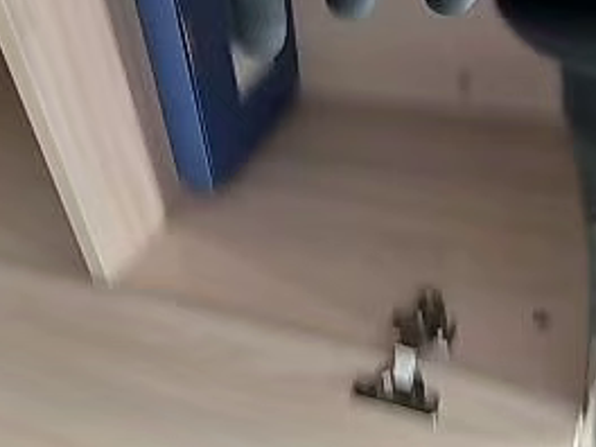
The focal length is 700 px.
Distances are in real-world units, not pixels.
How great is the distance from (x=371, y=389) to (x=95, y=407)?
18.7 centimetres

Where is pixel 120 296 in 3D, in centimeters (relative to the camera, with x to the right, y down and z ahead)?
(-13.6, 5.5, 54.9)

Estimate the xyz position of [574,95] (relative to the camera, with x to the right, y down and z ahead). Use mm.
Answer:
(27, -13, 68)

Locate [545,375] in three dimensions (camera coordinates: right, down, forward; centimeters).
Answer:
(15.8, 9.6, 46.3)

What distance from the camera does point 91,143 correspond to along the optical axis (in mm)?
509

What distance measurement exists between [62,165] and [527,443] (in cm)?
35.2

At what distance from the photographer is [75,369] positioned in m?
0.51

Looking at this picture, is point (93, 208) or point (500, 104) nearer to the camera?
point (93, 208)

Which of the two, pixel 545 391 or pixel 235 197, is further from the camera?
pixel 235 197

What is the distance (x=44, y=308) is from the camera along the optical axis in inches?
21.73

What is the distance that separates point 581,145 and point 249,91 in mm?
585

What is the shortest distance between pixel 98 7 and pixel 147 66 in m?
0.07

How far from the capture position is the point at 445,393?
464 millimetres

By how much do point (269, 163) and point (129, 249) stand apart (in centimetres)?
14.4

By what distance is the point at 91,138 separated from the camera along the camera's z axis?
1.668 ft

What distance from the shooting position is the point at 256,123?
661 millimetres

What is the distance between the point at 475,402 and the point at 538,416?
0.125 feet

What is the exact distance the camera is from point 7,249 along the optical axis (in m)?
0.60

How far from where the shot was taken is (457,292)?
0.51 m

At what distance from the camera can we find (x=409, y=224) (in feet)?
1.85
